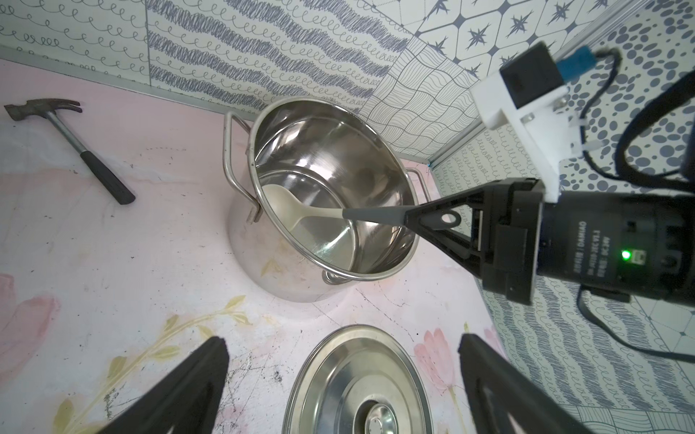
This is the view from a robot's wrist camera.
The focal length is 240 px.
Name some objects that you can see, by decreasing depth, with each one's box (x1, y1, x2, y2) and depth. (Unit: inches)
- stainless steel pot: [223, 97, 418, 302]; 18.0 in
- silver pot lid: [283, 325, 432, 434]; 14.8 in

